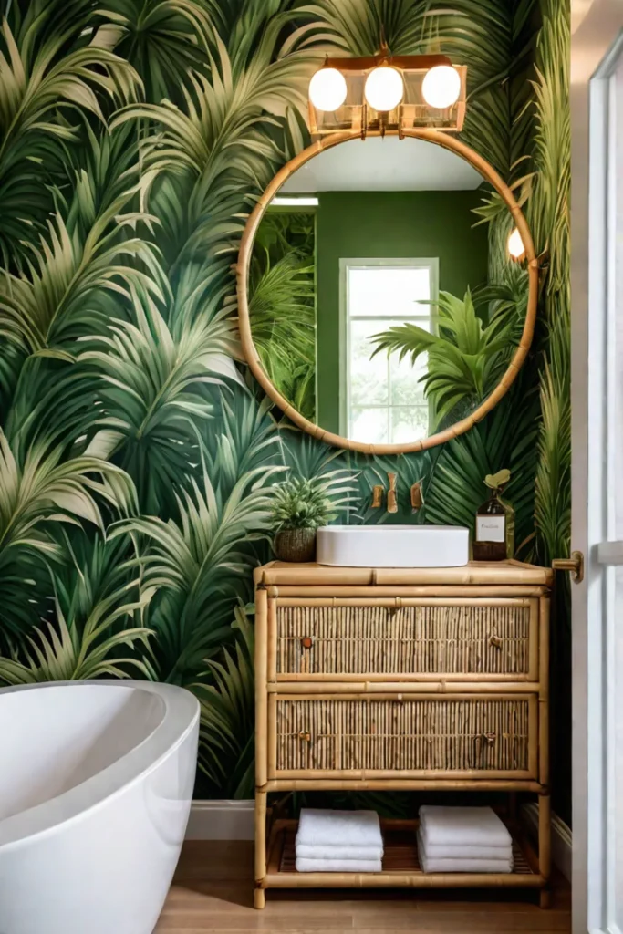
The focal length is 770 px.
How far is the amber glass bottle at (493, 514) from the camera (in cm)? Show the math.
Endpoints: (499, 470), (499, 560)
Real size ≈ 28.0 cm
Size in pixels = 560 − 470 = 90 px
Distance = focal length × real size ÷ size in pixels = 770 × 28.0 ÷ 90 = 239.6 cm
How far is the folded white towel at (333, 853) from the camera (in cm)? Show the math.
Endpoints: (295, 850), (383, 854)
Real size ≈ 23.5 cm
Size in pixels = √((383 − 295)² + (854 − 850)²) = 88 px
Distance = focal length × real size ÷ size in pixels = 770 × 23.5 ÷ 88 = 205.6 cm
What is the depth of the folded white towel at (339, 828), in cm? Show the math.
Endpoints: (298, 826), (381, 829)
Real size ≈ 22.6 cm
Size in pixels = √((381 − 298)² + (829 − 826)²) = 83 px
Distance = focal length × real size ÷ size in pixels = 770 × 22.6 ÷ 83 = 209.7 cm
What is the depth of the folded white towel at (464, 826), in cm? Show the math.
Endpoints: (418, 825), (507, 829)
Real size ≈ 23.9 cm
Size in pixels = √((507 − 418)² + (829 − 825)²) = 89 px
Distance = focal length × real size ÷ size in pixels = 770 × 23.9 ÷ 89 = 206.8 cm
